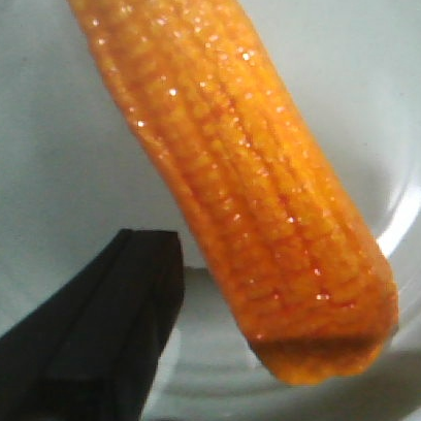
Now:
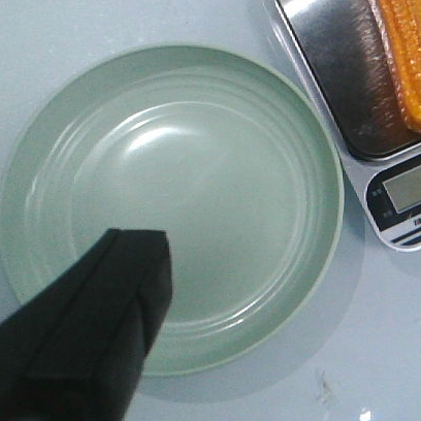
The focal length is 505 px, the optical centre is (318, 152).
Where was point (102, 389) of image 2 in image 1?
on the gripper
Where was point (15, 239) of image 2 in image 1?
out of view
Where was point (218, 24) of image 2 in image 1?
out of view
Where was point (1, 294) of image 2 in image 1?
out of view
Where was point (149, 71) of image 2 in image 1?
out of view
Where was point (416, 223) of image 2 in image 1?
out of view
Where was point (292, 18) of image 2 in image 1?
out of view
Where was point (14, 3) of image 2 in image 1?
out of view
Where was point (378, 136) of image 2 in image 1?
out of view
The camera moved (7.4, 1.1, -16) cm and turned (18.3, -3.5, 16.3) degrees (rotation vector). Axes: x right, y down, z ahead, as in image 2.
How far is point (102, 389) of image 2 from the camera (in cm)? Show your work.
Same point in image 1: it moves with the camera, so can't triangulate
Depth ≈ 7.2 cm
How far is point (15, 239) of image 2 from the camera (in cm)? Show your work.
Same point in image 1: out of view, so can't triangulate
Depth ≈ 28.9 cm
